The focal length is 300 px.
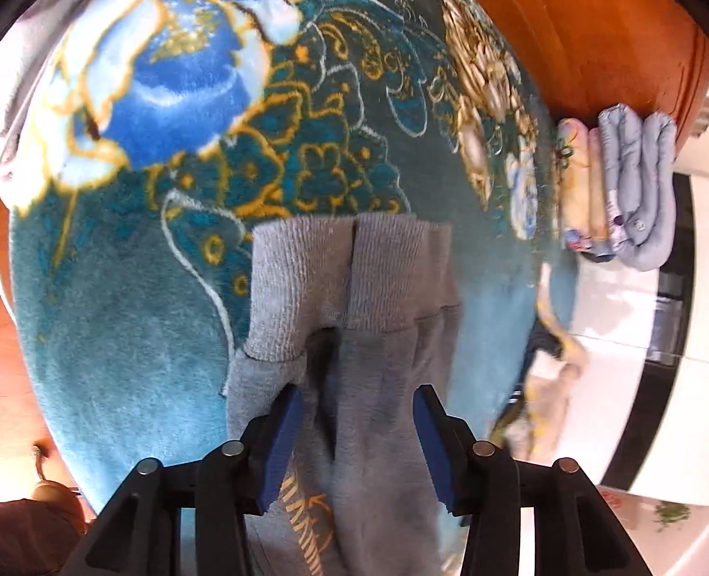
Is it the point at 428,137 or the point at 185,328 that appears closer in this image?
the point at 185,328

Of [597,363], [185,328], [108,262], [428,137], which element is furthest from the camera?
[597,363]

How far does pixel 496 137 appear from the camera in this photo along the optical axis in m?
0.330

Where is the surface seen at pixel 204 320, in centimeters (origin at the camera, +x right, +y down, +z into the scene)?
(-6.0, 1.2, 10.8)

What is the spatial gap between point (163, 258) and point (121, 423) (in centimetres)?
6.9

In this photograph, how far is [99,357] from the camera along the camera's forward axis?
0.078 metres

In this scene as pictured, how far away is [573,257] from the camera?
42.33 inches

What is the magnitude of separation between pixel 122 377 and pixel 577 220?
3.246 feet

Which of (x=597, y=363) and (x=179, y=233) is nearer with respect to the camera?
(x=179, y=233)

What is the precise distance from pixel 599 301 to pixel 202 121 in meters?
1.840

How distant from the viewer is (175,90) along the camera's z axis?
8.3 centimetres

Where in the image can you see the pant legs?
(378,437)

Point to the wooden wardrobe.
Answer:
(592, 35)

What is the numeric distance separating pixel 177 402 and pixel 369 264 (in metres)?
0.100

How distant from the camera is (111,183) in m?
0.075

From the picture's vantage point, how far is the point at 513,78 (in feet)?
1.293

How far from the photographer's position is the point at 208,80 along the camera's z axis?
0.091 m

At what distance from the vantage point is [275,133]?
0.120m

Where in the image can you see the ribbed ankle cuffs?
[349, 272]

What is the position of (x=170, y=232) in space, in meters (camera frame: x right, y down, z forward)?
(-0.068, -0.022, 0.095)
